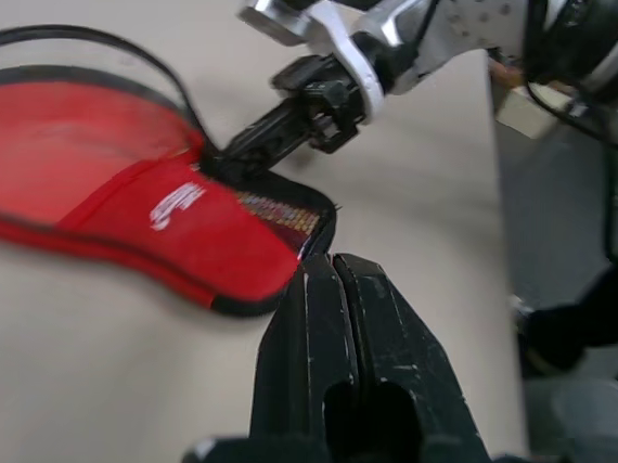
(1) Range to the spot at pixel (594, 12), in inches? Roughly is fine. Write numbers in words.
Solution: ten inches
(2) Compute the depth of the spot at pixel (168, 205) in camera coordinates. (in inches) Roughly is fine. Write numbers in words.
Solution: ten inches
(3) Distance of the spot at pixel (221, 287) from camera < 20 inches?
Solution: yes
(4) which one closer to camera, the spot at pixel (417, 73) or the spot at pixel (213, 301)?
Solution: the spot at pixel (213, 301)
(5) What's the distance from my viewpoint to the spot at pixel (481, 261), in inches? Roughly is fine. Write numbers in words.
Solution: thirteen inches
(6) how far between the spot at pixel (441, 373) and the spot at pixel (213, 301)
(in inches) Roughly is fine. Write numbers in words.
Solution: seven inches
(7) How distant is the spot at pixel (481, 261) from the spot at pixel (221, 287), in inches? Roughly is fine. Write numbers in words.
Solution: eight inches
